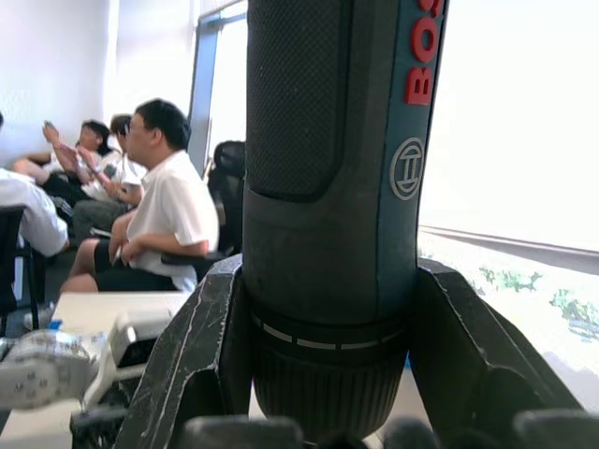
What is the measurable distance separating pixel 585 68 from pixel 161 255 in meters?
1.292

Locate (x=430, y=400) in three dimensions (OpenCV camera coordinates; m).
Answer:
(0.026, 0.037, 0.074)

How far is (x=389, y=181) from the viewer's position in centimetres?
6.6

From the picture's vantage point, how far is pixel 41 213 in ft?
3.836

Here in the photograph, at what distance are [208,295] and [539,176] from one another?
998mm

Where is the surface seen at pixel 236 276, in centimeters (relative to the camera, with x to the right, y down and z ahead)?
(-1.4, 1.2, 7.9)

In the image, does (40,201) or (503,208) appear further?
(40,201)

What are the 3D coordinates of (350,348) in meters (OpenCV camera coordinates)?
(0.010, 0.026, 0.074)

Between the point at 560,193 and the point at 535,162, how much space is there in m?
0.093

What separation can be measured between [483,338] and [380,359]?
23mm

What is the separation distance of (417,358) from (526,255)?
3.191 feet

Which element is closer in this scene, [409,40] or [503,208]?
[409,40]

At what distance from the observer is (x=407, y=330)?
78 millimetres

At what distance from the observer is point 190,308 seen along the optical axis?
0.071 m

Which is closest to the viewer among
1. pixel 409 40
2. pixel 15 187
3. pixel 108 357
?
pixel 409 40

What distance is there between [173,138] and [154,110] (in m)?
0.110

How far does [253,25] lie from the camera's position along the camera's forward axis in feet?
0.220

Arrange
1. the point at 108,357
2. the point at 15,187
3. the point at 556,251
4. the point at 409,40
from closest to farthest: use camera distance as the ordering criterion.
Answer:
the point at 409,40 → the point at 108,357 → the point at 556,251 → the point at 15,187

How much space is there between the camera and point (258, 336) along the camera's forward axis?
8.0cm

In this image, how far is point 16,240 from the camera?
1.190m

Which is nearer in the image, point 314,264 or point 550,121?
point 314,264

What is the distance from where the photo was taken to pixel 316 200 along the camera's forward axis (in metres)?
0.067

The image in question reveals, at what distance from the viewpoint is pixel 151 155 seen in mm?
1288
